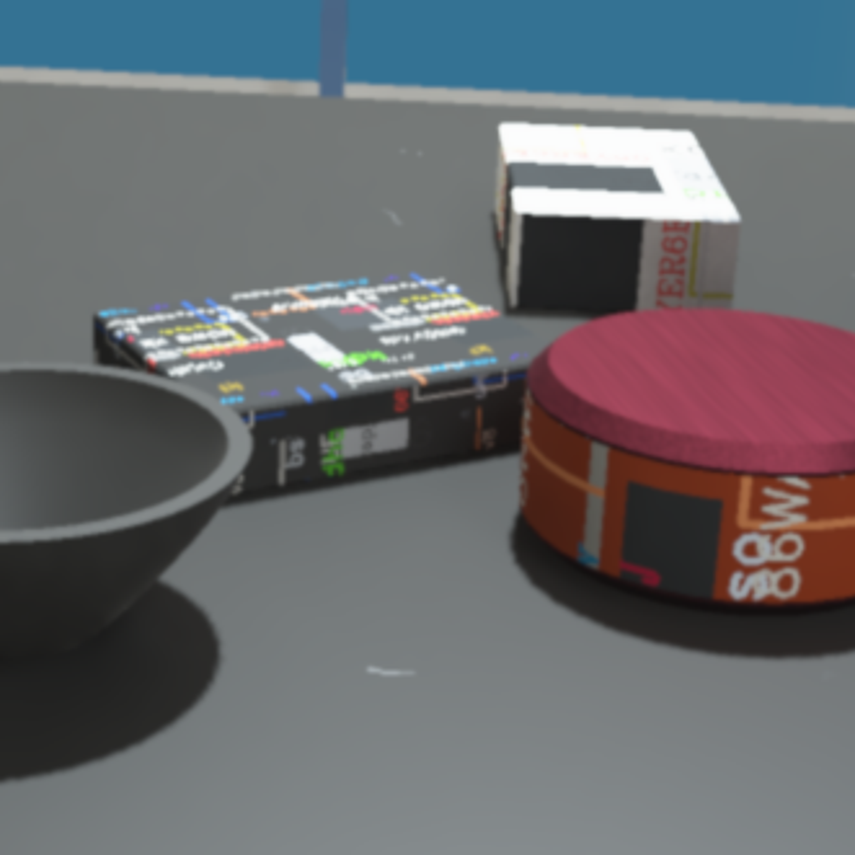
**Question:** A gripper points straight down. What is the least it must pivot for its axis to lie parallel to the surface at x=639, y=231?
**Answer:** 1°

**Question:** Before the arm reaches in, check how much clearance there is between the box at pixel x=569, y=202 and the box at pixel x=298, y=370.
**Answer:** 3.7 cm

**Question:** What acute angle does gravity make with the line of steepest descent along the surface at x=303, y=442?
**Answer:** 0°

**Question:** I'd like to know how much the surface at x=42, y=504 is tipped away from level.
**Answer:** 50°

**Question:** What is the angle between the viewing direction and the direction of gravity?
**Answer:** 68°

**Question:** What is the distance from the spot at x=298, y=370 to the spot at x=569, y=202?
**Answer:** 13.2 cm

